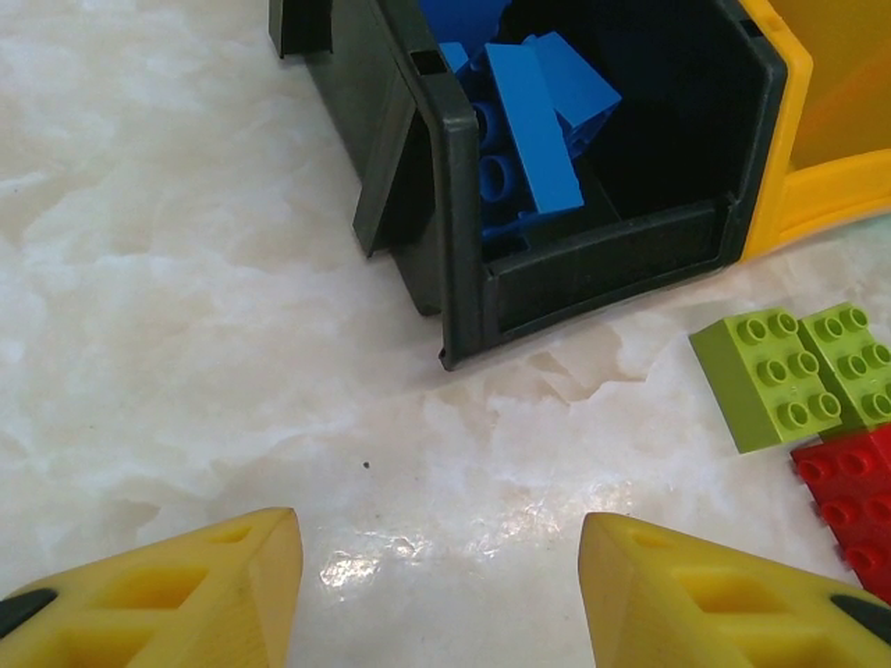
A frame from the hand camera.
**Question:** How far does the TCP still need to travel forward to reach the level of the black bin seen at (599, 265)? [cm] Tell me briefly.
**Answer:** 8.9cm forward.

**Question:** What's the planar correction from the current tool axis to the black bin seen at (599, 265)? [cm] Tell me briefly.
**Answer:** Move 4.8cm right and 1.9cm up.

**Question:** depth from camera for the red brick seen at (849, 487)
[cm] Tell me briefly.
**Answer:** It's roughly 19.1cm from the lens.

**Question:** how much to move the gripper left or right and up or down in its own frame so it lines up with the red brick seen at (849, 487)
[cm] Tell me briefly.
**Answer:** Move the gripper 14.5cm right and 5.9cm down.

